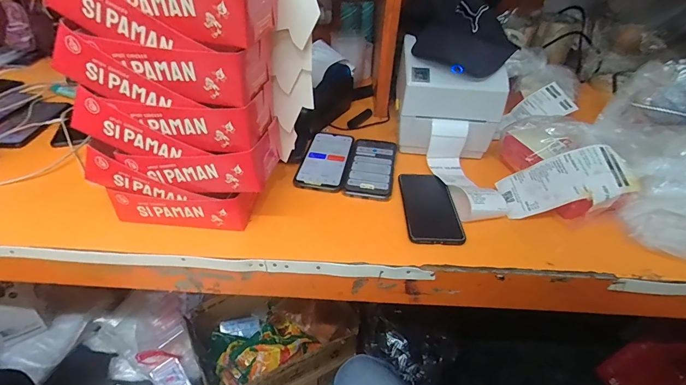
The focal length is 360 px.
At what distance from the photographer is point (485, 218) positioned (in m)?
0.529

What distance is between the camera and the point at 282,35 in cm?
45.8

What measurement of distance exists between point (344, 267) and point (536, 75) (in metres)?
0.678

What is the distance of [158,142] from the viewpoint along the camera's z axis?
41.9cm

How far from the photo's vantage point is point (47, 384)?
1.030 metres

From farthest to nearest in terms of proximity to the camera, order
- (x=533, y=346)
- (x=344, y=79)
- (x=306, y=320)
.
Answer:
(x=533, y=346) → (x=306, y=320) → (x=344, y=79)

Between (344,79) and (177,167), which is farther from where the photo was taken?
(344,79)

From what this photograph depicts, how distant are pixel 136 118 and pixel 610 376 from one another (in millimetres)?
1275

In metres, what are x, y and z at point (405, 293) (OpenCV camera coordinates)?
(0.086, 0.140, 0.498)

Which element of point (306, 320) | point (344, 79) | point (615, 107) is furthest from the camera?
point (306, 320)

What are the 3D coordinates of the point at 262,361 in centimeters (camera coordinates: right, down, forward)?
(-18.3, 38.4, 82.1)

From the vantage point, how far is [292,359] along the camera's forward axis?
820mm

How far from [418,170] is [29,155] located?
69.1 cm

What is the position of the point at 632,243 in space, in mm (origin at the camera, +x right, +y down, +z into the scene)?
(403, 71, 503)

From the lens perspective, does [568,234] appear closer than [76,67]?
No

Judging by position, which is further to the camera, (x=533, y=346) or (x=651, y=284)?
(x=533, y=346)

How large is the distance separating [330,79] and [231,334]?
70.7 centimetres

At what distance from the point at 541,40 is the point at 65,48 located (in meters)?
1.059

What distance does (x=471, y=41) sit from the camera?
24.69 inches

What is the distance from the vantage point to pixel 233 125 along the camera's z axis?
0.405 meters

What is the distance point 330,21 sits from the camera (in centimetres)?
101.3

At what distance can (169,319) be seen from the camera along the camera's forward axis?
1.040m

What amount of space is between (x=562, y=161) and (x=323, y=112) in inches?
17.06
